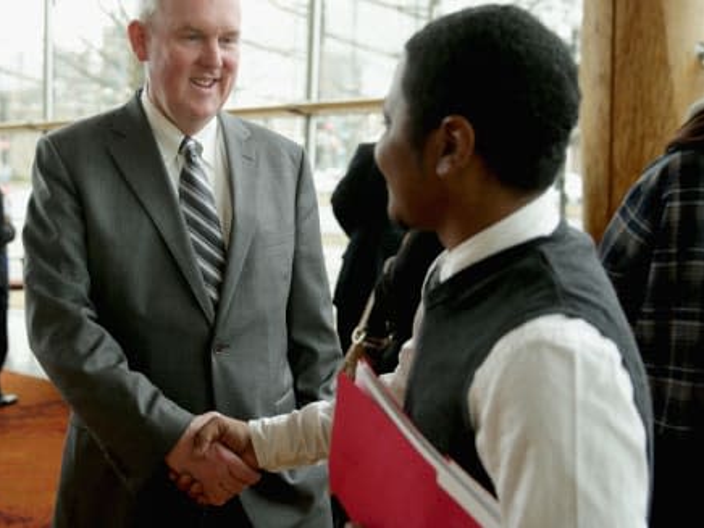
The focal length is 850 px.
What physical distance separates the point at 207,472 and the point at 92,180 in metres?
0.53

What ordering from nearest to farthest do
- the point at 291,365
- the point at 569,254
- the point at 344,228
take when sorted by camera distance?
the point at 569,254, the point at 291,365, the point at 344,228

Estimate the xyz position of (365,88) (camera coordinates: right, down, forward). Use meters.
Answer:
(0.09, -1.15, 5.55)

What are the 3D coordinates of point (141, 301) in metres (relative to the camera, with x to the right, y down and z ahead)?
(-0.35, 0.06, 1.42)

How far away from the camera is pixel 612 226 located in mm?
2356

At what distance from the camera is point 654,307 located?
7.40 feet

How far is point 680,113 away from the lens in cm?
303

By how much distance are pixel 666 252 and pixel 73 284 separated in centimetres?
153

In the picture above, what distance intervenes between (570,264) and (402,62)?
0.27 meters

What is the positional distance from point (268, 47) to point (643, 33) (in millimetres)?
3465

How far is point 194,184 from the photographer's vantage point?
5.04 feet

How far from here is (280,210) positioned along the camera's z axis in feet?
5.19

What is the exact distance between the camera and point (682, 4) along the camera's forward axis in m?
2.95

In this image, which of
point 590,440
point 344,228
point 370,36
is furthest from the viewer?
point 370,36

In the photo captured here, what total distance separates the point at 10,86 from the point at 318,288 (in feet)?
24.6

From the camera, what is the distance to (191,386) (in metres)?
1.46

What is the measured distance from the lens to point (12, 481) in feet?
13.3

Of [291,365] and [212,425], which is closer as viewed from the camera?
[212,425]

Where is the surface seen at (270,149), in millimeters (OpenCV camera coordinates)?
(-156, -220, 1629)

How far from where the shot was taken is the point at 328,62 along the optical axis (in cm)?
575

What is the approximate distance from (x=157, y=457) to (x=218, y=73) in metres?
0.68

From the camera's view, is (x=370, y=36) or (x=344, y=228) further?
(x=370, y=36)
